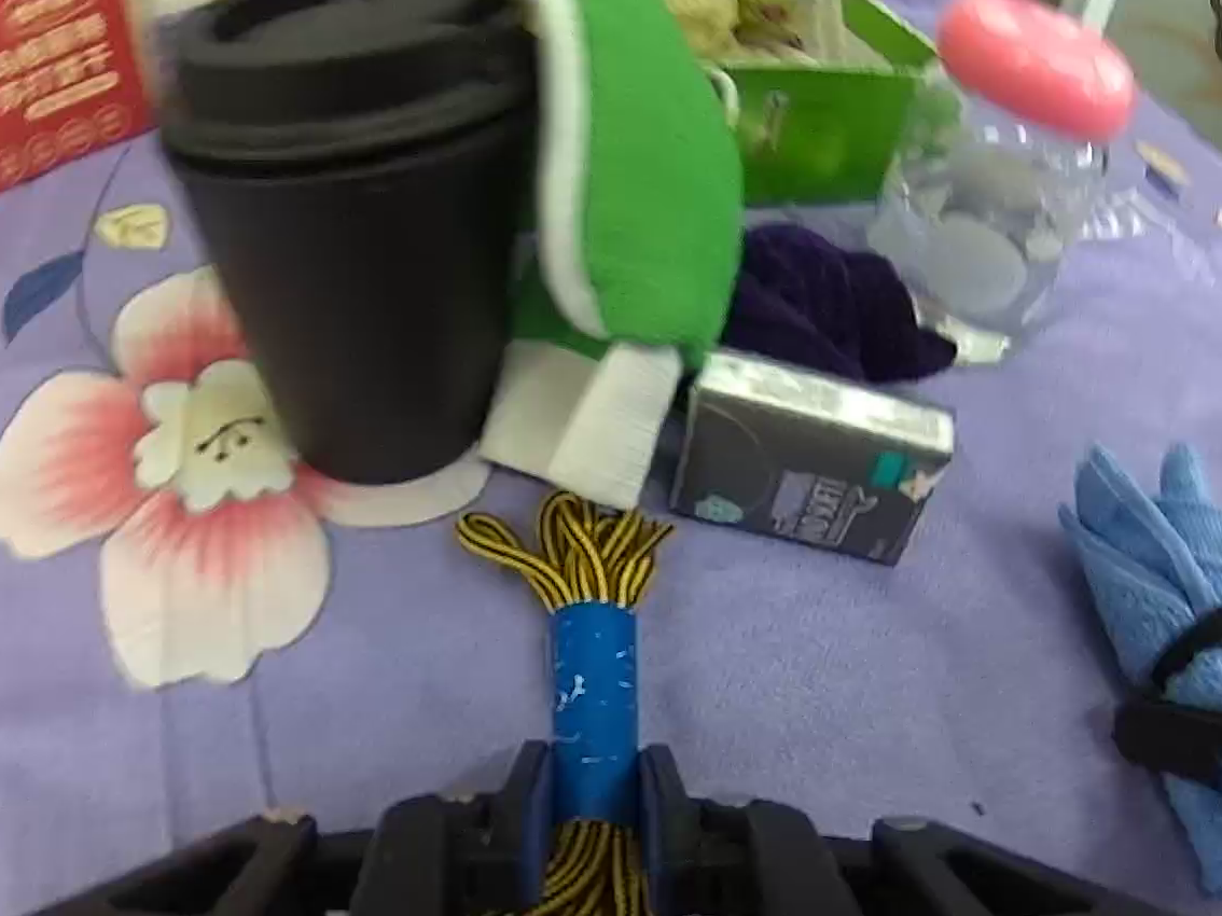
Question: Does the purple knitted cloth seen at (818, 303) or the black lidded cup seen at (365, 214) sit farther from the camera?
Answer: the purple knitted cloth

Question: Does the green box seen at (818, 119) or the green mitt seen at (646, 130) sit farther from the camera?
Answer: the green box

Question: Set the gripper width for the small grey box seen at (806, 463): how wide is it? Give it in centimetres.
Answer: 6.3 cm

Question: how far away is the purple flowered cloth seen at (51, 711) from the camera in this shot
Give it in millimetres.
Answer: 162 mm

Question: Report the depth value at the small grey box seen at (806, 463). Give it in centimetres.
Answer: 18.8 cm

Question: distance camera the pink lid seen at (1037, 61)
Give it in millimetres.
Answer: 172 mm

